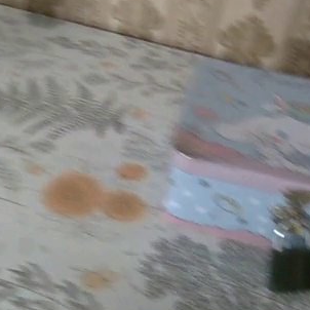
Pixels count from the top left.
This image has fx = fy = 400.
depth from camera for the spot at pixel (161, 90)
A rough figure will do.

Roughly 44 centimetres.

Checking: how far is the pale blue tin at (302, 152) from the padlock at (294, 263)? A rough figure will do.

Roughly 7 centimetres.

Am I right that the spot at pixel (144, 64) is closer to the camera than the spot at pixel (20, 243), or not?

No.

Work out which of the spot at pixel (139, 238) and the spot at pixel (185, 84) is closer to the camera.

The spot at pixel (139, 238).

In this photo, does the padlock at (294, 263) lie less than 20 centimetres from the point the shot was taken from?

No.

Between the spot at pixel (75, 115) and the pale blue tin at (302, 152), which is further from where the shot was taken?

The spot at pixel (75, 115).

